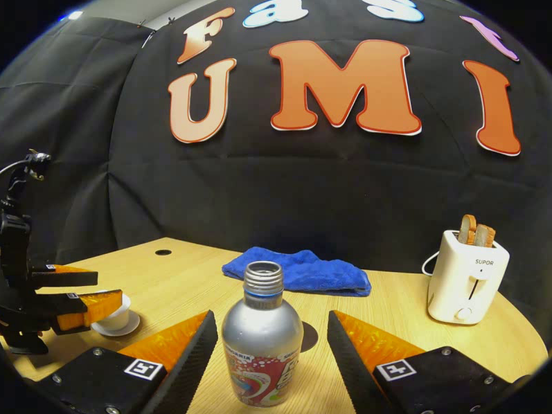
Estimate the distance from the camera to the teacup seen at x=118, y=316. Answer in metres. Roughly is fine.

I'd estimate 0.23 m.

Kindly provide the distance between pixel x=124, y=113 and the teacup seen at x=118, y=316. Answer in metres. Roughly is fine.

Estimated: 1.07 m.

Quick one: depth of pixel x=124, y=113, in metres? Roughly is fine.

Maybe 0.83 m.

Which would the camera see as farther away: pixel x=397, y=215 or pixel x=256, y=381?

Pixel x=397, y=215 is further away.

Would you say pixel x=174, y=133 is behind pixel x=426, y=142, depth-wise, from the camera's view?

yep

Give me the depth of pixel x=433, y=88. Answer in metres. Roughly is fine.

Close to 0.35 m.

